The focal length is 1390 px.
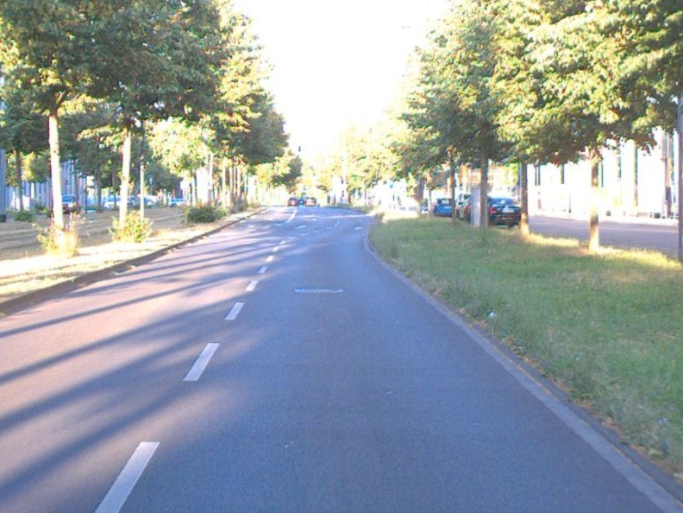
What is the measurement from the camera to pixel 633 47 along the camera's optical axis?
22.5 m

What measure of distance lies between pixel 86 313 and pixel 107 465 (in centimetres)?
1136

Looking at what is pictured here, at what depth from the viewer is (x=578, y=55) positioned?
21.9 metres

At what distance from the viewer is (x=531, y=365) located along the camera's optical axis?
1334cm

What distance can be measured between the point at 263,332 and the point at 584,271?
35.2 ft

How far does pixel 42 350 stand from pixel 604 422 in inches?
274

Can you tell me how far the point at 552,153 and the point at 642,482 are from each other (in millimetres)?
24250

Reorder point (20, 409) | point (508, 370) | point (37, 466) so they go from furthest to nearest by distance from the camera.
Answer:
point (508, 370)
point (20, 409)
point (37, 466)

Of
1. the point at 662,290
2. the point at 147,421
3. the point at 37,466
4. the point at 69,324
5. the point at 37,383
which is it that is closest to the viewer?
the point at 37,466

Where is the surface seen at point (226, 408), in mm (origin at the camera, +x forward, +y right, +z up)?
(10738, -884, -1105)

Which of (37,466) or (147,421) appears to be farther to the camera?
(147,421)

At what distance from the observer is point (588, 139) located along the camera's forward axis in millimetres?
31781

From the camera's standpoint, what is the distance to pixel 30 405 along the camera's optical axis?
10.9m

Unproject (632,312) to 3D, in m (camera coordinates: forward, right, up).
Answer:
(17.01, 3.55, -0.64)

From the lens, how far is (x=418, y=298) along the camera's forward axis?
23.2m

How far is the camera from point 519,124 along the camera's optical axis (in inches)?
1229

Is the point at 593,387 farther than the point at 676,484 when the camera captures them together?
Yes

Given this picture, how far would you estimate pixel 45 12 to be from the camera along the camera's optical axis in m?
21.0

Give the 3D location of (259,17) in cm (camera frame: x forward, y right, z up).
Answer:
(7201, -431, 1181)

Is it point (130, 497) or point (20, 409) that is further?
point (20, 409)

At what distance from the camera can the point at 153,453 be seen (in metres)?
8.79

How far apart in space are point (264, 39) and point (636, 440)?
6291 centimetres

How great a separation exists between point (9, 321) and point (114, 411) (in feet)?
26.7
